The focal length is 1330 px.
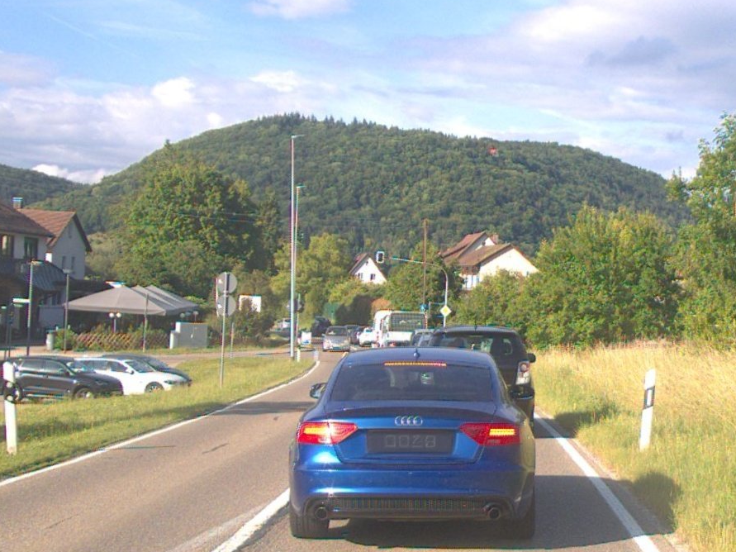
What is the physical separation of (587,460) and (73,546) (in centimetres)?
781

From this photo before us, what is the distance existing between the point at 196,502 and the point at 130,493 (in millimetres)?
1065

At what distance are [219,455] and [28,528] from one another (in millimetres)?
6196

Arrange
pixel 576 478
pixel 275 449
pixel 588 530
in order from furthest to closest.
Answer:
pixel 275 449 > pixel 576 478 > pixel 588 530

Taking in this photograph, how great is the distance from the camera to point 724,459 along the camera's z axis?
42.1 feet

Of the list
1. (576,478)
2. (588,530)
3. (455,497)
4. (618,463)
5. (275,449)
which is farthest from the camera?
(275,449)

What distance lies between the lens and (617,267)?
56.4m

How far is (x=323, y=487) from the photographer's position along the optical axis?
9084 millimetres

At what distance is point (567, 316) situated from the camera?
56.4 meters

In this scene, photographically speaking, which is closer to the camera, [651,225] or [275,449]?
[275,449]

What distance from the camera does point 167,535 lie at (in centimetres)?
1029

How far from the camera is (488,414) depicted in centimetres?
907

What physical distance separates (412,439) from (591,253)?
48.0 meters

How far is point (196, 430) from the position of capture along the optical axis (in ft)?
69.2

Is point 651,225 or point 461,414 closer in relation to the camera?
point 461,414

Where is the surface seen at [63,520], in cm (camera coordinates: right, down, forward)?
(-241, 186, 1098)

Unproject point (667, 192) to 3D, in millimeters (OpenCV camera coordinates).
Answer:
(11853, -3197, 52069)

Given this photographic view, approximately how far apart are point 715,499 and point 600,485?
2640 millimetres

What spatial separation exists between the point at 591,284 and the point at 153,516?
47.5 meters

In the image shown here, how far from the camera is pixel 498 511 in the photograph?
8975 millimetres

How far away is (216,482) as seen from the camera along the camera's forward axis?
13736 mm

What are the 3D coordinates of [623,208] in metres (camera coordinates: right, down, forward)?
(13.79, -3.52, 71.52)

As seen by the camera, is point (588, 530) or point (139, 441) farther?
point (139, 441)
